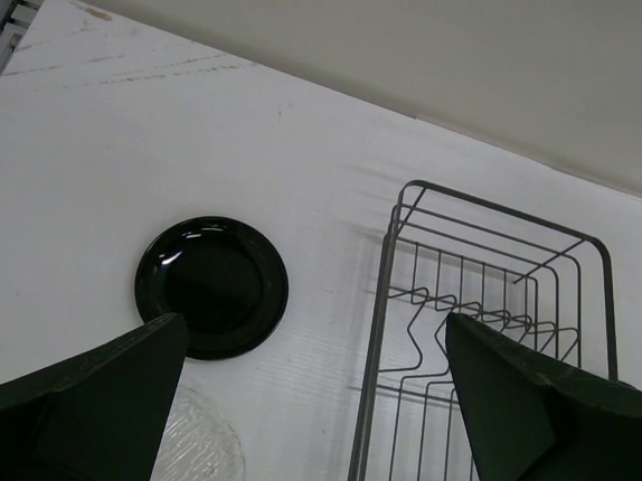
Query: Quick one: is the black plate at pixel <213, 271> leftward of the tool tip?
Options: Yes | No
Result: Yes
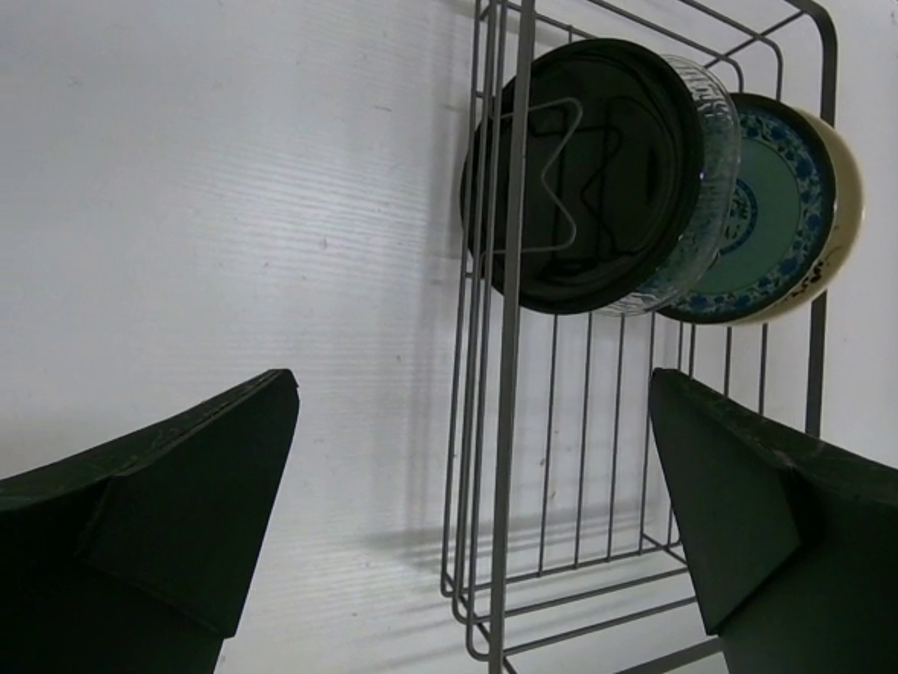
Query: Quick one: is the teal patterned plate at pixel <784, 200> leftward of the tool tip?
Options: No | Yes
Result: No
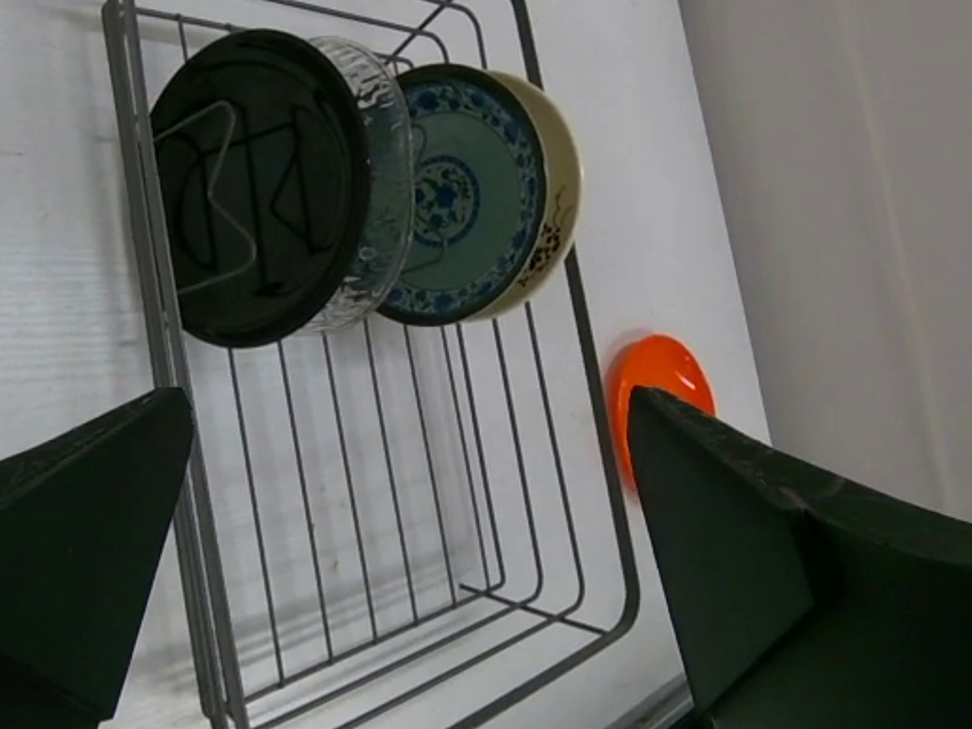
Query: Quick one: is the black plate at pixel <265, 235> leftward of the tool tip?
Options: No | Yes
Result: Yes
